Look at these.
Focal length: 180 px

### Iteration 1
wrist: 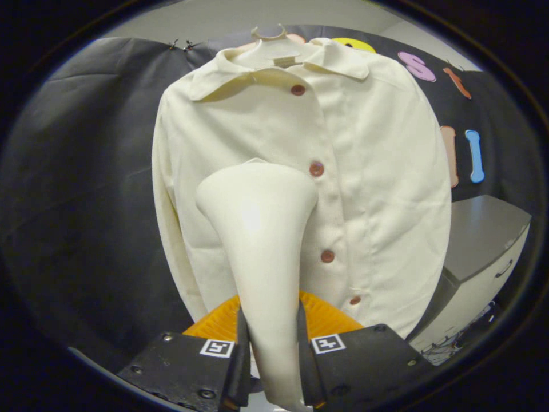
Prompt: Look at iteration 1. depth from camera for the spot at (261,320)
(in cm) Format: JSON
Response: {"value_cm": 9.1}


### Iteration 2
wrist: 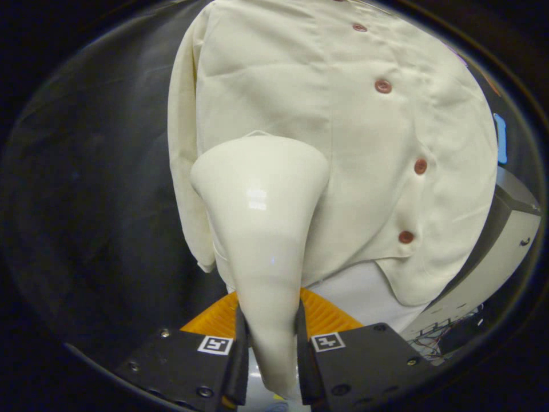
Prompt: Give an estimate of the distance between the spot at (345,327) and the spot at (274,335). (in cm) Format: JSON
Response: {"value_cm": 4.6}

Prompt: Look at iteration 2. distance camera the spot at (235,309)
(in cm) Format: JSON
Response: {"value_cm": 9.9}

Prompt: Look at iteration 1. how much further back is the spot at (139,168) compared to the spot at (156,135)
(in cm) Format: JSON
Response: {"value_cm": 15.4}

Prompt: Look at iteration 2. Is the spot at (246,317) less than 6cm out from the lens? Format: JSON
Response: {"value": false}

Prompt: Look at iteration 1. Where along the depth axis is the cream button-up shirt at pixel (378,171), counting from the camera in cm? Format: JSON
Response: {"value_cm": 16.7}

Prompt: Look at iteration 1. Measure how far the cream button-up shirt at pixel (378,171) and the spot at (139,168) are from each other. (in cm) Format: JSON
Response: {"value_cm": 48.6}

